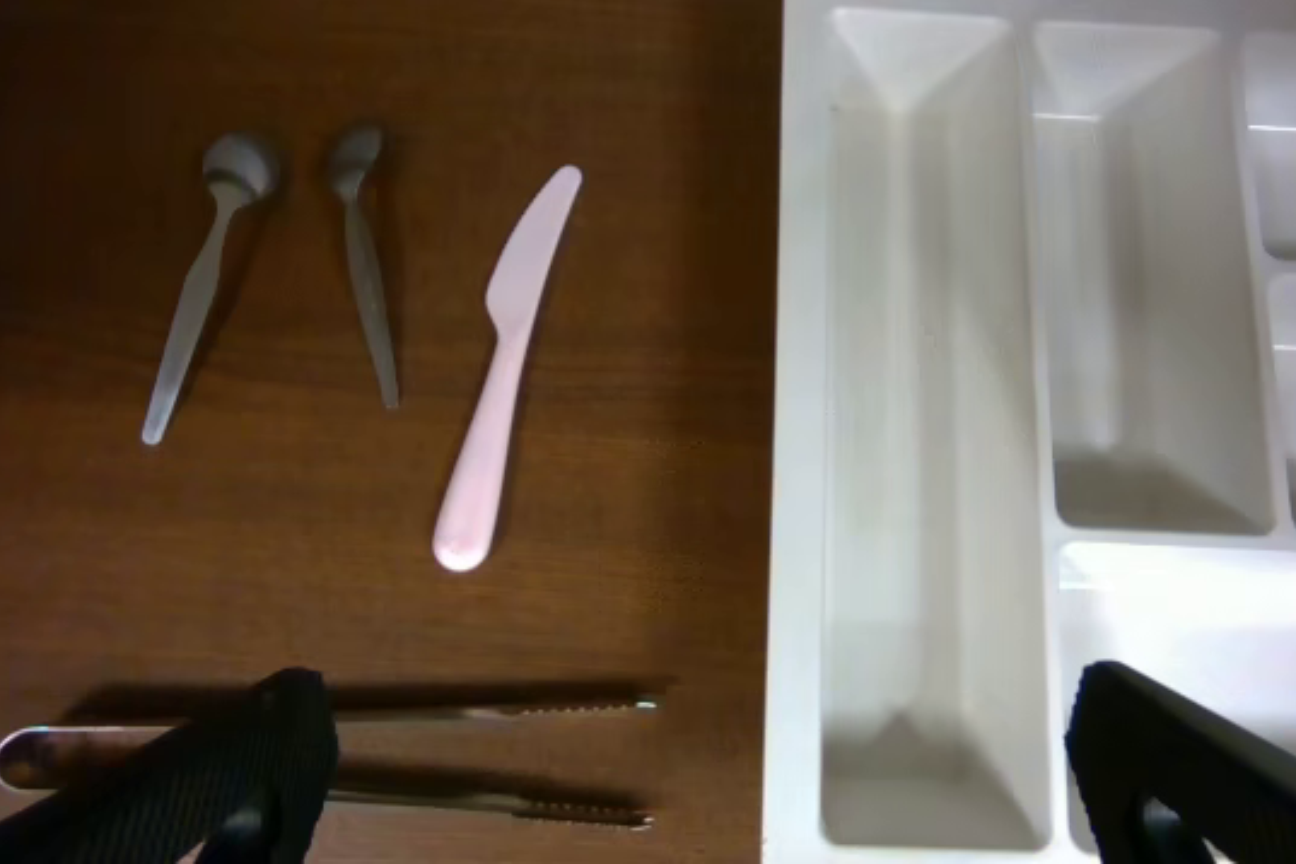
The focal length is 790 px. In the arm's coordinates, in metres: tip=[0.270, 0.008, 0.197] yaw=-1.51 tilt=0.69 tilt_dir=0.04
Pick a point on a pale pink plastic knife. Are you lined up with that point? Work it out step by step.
Pale pink plastic knife: at (466, 522)
Going straight down, the gripper lands at: (692, 647)
Gap right in the picture ≈ -0.086 m
Gap up in the picture ≈ 0.045 m
Picture right, in the arm's axes = (cos(yaw), sin(yaw)) = (cos(-1.51), sin(-1.51)) = (0.061, -0.998)
Picture up, in the arm's axes = (-sin(yaw), cos(yaw)) = (0.998, 0.061)
Move = gap right × picture right + gap up × picture up = -0.086 × (0.061, -0.998) + 0.045 × (0.998, 0.061) = (0.040, 0.089) m
Target = tip + move = (0.270, 0.008) + (0.040, 0.089) = (0.310, 0.097) m
Length of the move = √(0.040² + 0.089²) = 0.098 m
Lined up (within 0.02 m)? 0.098 ≥ 0.02, so no
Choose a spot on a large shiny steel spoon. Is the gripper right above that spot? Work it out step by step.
Large shiny steel spoon: at (240, 167)
Going straight down, the gripper lands at: (692, 647)
Gap right in the picture ≈ -0.192 m
Gap up in the picture ≈ 0.190 m
Picture right, in the arm's axes = (cos(yaw), sin(yaw)) = (cos(-1.51), sin(-1.51)) = (0.061, -0.998)
Picture up, in the arm's axes = (-sin(yaw), cos(yaw)) = (0.998, 0.061)
Move = gap right × picture right + gap up × picture up = -0.192 × (0.061, -0.998) + 0.190 × (0.998, 0.061) = (0.178, 0.203) m
Target = tip + move = (0.270, 0.008) + (0.178, 0.203) = (0.448, 0.211) m
Length of the move = √(0.178² + 0.203²) = 0.270 m
Lined up (within 0.02 m)? 0.270 ≥ 0.02, so no
